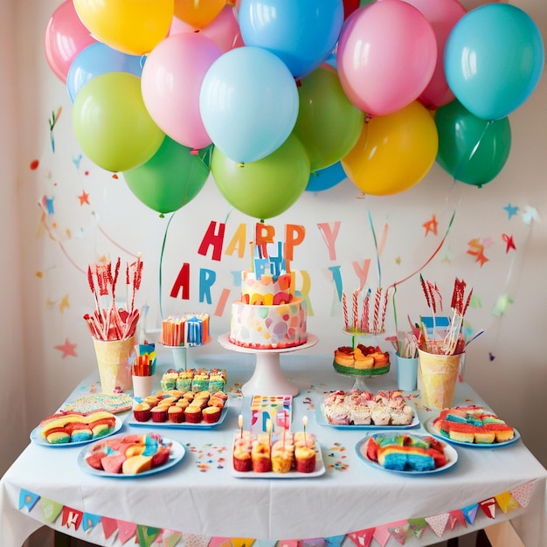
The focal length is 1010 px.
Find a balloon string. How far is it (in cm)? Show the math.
Location: (162, 264)
Endpoints: (162, 320), (175, 211)
Apparent span = sqrt((175 - 162)**2 + (320 - 211)**2) = 110 px
Real span ~ 34.9 cm
Depth = focal length * real span / apparent span = 1010 * 34.9 / 110 = 320.4 cm
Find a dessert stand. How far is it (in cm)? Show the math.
Location: (267, 368)
Endpoints: (220, 344), (297, 387)
Apparent span = sqrt((297 - 220)**2 + (387 - 344)**2) = 88 px
Real span ~ 24.5 cm
Depth = focal length * real span / apparent span = 1010 * 24.5 / 88 = 281.2 cm
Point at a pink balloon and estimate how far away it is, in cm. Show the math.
Location: (178, 86)
Endpoints: (176, 141), (180, 34)
Apparent span = sqrt((180 - 176)**2 + (141 - 34)**2) = 107 px
Real span ~ 26.5 cm
Depth = focal length * real span / apparent span = 1010 * 26.5 / 107 = 250.1 cm
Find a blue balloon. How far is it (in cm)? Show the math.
Location: (494, 59)
Endpoints: (482, 119), (504, 3)
Apparent span = sqrt((504 - 482)**2 + (119 - 3)**2) = 118 px
Real span ~ 29.1 cm
Depth = focal length * real span / apparent span = 1010 * 29.1 / 118 = 249.1 cm
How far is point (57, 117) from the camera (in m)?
3.19
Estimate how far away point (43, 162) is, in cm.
321.6
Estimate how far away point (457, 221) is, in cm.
323.7
